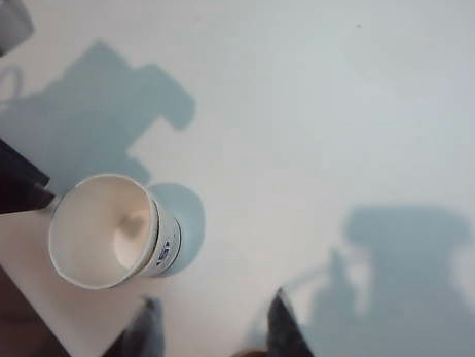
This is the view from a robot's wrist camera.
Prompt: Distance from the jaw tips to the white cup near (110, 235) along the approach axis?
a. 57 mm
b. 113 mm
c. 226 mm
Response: c. 226 mm

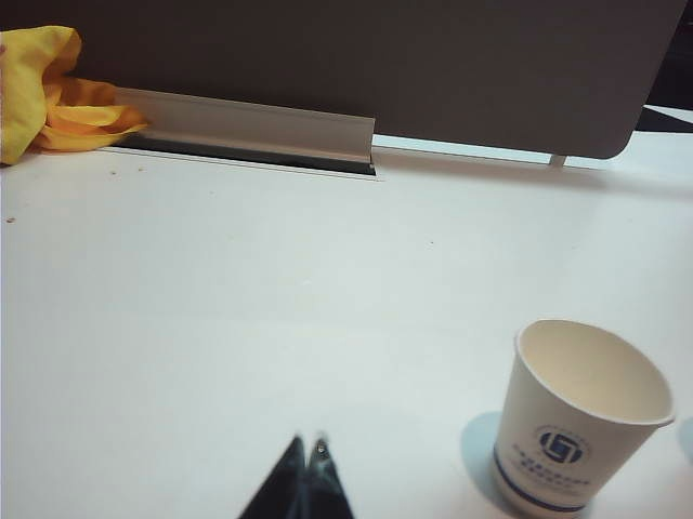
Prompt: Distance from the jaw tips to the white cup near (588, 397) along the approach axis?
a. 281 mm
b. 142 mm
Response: b. 142 mm

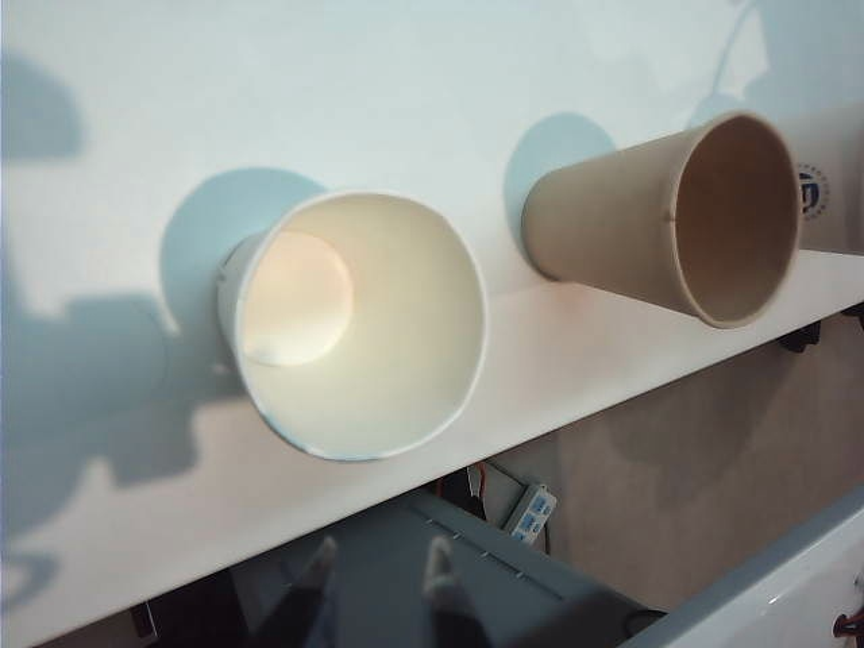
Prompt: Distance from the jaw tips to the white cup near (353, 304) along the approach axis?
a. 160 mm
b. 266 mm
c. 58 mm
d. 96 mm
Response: a. 160 mm

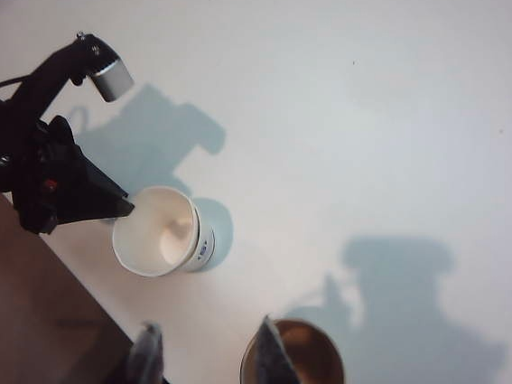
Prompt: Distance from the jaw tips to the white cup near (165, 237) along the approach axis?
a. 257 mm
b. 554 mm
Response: a. 257 mm

